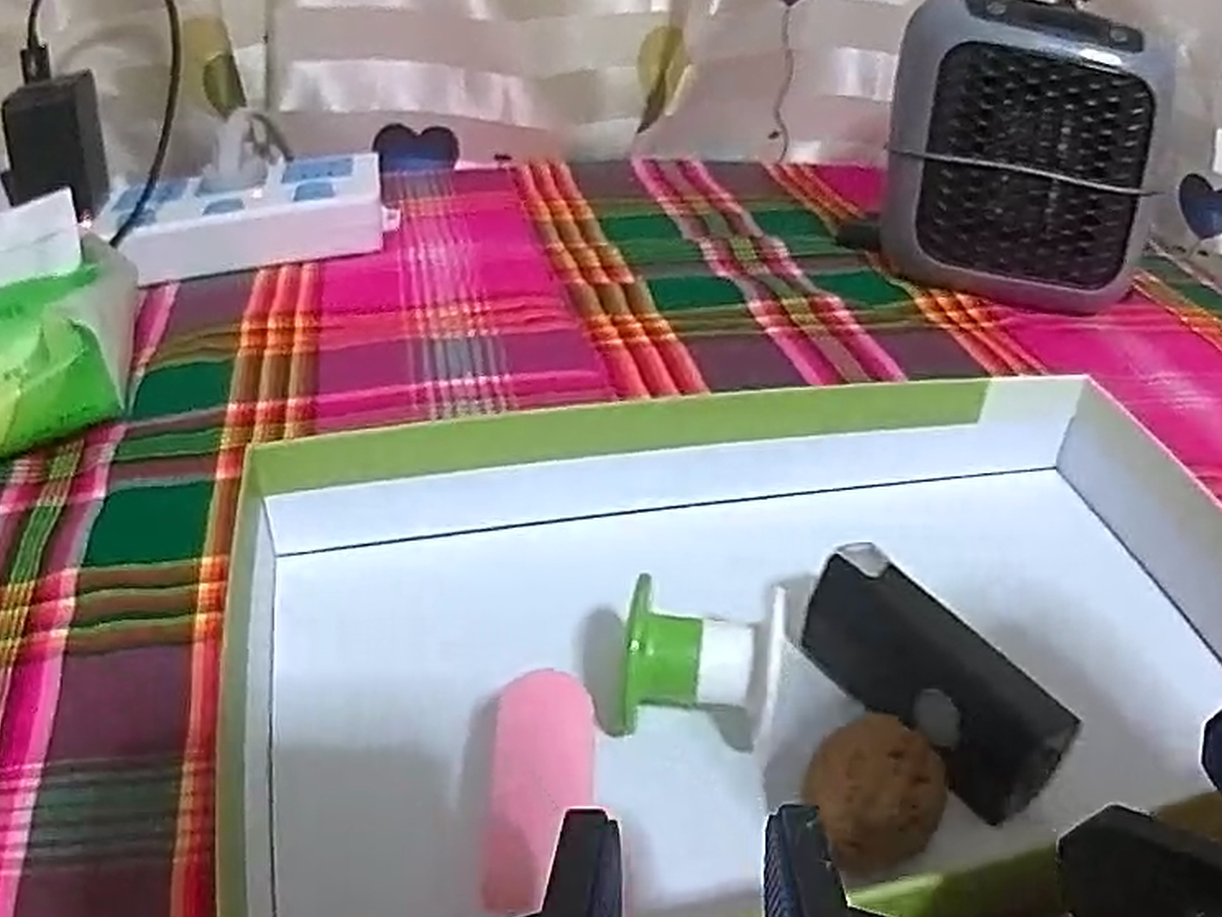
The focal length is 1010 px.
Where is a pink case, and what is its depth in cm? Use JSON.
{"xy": [536, 783], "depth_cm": 17.7}
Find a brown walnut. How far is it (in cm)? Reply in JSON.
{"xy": [872, 787], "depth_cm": 18.6}
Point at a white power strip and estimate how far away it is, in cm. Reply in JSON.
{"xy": [242, 216], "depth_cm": 38.9}
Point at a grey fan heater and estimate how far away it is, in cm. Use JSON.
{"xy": [1025, 158], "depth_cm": 38.0}
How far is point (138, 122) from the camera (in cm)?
43.6
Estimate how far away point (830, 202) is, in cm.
51.1
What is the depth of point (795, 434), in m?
0.277
